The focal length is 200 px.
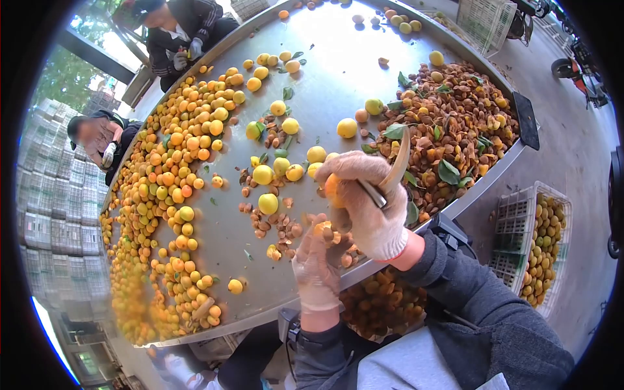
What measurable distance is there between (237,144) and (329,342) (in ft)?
1.834

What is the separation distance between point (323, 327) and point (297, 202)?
0.274 meters

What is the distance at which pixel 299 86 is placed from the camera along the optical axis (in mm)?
517

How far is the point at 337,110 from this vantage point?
1.541 feet

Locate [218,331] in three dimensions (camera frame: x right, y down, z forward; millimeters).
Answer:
(-283, 371, 406)

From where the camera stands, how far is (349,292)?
54.9 centimetres

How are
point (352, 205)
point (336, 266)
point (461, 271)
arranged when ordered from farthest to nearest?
point (336, 266)
point (461, 271)
point (352, 205)

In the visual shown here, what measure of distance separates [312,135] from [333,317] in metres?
0.397

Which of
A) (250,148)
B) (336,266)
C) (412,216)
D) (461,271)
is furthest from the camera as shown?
(250,148)

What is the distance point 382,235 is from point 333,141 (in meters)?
0.314

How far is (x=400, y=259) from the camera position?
0.222m

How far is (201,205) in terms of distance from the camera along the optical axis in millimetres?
517

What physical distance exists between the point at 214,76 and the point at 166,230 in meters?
0.692

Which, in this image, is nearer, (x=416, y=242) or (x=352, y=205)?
(x=352, y=205)

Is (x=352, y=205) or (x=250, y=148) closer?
(x=352, y=205)

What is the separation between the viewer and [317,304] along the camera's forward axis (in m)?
0.258

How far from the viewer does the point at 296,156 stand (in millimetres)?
477

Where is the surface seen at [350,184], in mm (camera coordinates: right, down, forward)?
(28, -12, 186)

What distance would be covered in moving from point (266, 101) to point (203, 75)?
474 millimetres

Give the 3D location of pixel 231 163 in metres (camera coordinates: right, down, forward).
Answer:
(-0.260, -0.097, 0.536)

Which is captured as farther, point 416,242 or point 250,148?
point 250,148

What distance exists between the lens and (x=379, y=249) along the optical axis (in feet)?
0.668

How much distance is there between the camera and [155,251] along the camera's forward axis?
22.36 inches
